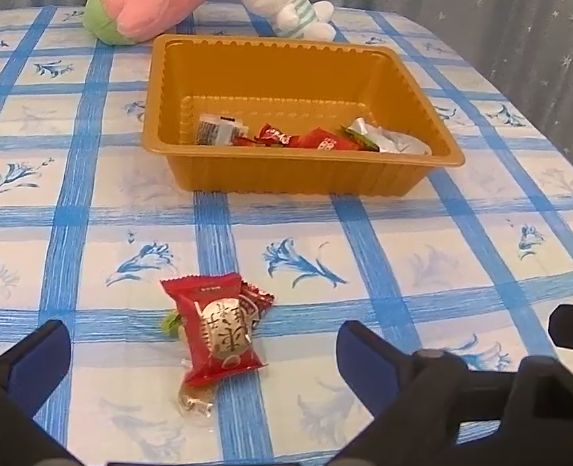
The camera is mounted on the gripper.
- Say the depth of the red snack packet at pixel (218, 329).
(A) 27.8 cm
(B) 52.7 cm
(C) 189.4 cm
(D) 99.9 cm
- A
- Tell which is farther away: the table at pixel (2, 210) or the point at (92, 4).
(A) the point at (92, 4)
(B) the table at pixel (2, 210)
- A
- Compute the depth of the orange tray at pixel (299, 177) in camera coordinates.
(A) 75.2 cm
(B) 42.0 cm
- B
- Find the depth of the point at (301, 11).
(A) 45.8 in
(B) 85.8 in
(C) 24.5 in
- C
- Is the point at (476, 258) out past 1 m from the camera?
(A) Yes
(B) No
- B
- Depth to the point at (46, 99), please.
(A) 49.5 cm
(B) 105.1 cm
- A
